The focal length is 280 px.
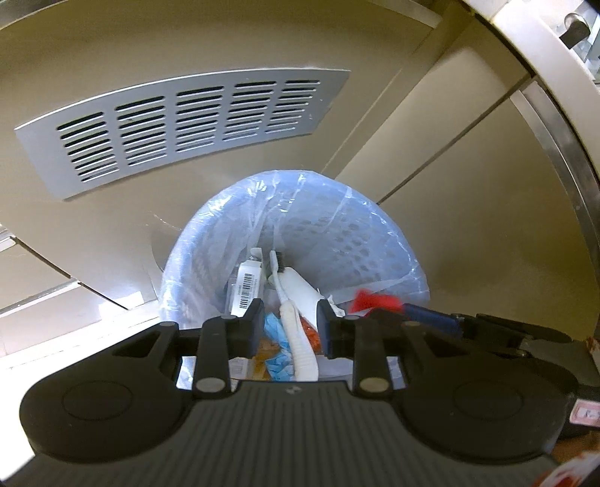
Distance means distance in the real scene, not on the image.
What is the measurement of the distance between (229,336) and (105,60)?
13.3 cm

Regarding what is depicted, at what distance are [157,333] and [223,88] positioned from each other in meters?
0.140

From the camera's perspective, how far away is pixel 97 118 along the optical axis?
0.115 m

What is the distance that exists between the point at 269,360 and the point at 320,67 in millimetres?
303

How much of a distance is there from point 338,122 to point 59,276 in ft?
1.160

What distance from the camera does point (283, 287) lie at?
30.2 cm

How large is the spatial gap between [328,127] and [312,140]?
0.021 m

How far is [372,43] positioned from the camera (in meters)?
0.158

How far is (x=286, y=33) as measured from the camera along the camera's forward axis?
126mm

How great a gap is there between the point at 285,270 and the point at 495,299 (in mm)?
238

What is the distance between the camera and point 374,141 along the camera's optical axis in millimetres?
317

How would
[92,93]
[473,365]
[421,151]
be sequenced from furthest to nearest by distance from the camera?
[421,151] → [92,93] → [473,365]

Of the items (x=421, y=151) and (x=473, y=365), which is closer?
(x=473, y=365)

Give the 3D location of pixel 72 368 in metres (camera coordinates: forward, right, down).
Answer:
(0.053, -0.061, 0.036)

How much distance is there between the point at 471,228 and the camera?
24.1 cm

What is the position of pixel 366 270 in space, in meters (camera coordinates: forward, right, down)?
(0.300, 0.081, 0.035)

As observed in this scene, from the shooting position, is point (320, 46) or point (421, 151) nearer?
point (320, 46)

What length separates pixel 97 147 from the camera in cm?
13.3

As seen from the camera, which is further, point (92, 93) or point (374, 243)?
point (374, 243)

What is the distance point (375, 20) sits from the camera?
135mm

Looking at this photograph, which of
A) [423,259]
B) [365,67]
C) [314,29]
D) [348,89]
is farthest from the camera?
[423,259]

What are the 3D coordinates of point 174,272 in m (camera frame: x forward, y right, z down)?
(0.195, -0.088, 0.025)

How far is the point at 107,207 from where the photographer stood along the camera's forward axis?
0.194 metres
